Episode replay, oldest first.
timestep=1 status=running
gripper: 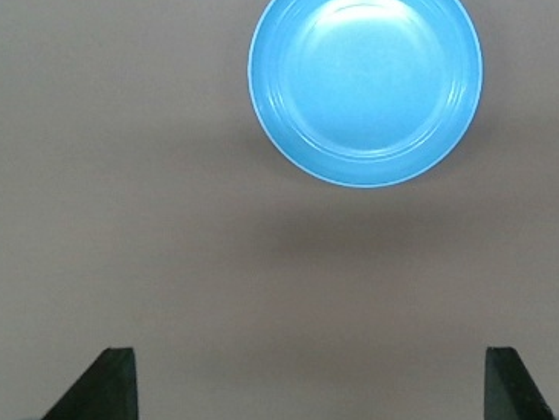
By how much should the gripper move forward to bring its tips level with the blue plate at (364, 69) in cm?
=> 36.4cm
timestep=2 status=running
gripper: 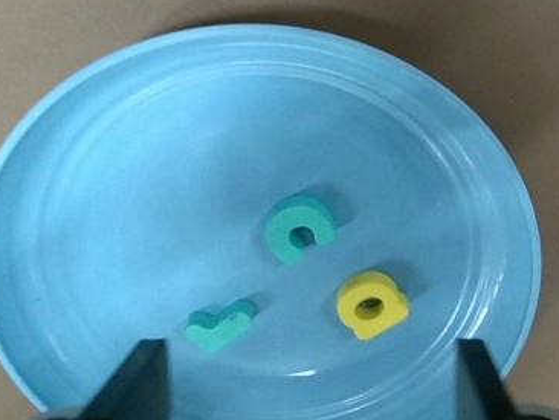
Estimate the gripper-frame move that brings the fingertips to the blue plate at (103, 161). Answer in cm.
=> left 7.6cm, up 5.0cm, forward 4.7cm
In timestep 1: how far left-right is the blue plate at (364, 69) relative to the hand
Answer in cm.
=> right 2.2cm
